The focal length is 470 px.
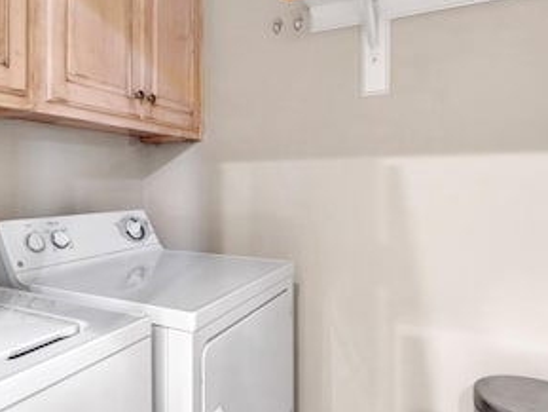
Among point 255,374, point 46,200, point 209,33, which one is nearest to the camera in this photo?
point 255,374

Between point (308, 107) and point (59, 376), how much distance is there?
55.7 inches

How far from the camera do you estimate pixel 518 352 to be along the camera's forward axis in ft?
5.59

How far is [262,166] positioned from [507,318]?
96cm

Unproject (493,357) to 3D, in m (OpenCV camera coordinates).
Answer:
(0.67, 0.48, 1.73)

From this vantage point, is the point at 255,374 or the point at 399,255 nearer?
the point at 255,374

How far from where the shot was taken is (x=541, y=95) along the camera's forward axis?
1.64 metres

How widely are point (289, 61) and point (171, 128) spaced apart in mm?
539

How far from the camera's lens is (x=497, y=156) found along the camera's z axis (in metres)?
1.69

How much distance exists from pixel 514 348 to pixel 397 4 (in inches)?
46.7

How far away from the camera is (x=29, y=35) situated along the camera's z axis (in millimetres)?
1117

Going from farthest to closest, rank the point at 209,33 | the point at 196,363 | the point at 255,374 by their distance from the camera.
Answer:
the point at 209,33 → the point at 255,374 → the point at 196,363

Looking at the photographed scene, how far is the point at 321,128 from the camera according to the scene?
1.88m

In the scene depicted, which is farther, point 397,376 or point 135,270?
point 397,376

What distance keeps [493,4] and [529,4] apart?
93 millimetres

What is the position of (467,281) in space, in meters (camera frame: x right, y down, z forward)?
(0.60, 0.24, 1.75)

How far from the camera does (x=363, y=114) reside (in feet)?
5.96

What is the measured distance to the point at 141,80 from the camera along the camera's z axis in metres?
1.58

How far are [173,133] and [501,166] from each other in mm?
1141

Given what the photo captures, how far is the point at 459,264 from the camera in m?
1.75

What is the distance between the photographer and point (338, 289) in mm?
1888

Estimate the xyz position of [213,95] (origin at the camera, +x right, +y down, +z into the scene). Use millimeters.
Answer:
(-283, -487, 2021)
